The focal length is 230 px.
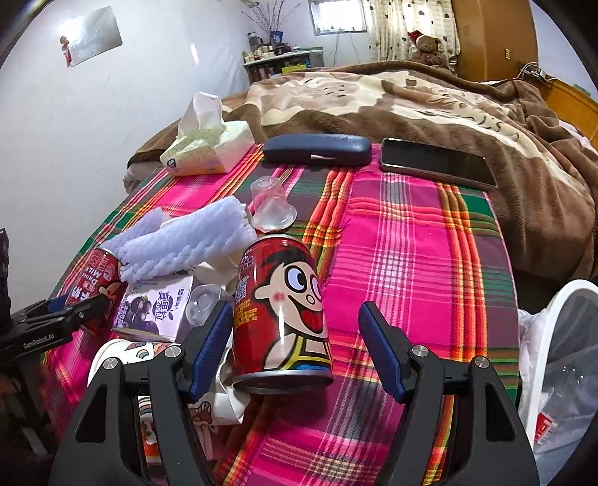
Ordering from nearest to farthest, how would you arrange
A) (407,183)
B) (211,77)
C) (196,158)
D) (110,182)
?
1. (407,183)
2. (196,158)
3. (110,182)
4. (211,77)

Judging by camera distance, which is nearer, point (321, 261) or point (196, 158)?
point (321, 261)

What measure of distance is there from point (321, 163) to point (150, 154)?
57.3 centimetres

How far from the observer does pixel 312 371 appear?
8.5 centimetres

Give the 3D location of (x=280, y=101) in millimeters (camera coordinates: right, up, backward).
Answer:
(-44, 526, -710)

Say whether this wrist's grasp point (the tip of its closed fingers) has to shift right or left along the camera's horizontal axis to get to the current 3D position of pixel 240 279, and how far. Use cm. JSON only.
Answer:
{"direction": "left", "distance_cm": 3.0}

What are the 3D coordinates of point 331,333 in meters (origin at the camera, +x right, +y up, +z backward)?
(0.025, -0.054, -0.140)

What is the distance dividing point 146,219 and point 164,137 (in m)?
0.514

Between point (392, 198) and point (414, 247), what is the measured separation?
6.7 centimetres

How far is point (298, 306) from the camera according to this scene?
0.342 ft

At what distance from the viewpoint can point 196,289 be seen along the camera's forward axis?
0.137 meters

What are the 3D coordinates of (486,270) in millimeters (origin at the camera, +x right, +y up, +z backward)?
(158, -18, -139)

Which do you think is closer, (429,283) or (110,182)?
(429,283)

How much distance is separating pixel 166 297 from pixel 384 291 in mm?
150

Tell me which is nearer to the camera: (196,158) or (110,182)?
(196,158)

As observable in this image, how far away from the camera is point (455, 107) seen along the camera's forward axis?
0.510 m

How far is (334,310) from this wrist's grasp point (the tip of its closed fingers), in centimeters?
3.4

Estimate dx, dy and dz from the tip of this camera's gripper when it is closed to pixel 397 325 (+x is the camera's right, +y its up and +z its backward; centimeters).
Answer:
(6.7, -1.3, -0.3)

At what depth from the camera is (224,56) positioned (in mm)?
1492

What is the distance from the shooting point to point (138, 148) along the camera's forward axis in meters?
1.106

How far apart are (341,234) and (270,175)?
0.461 feet

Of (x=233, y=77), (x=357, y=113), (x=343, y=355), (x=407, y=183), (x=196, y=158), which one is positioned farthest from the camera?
(x=233, y=77)

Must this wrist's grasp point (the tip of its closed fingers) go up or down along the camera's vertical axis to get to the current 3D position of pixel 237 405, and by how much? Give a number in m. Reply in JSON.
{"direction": "down", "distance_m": 0.034}

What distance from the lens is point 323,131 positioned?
425 mm

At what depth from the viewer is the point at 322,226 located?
8.06 inches

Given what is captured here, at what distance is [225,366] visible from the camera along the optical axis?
95 millimetres

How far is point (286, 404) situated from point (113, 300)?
190 mm
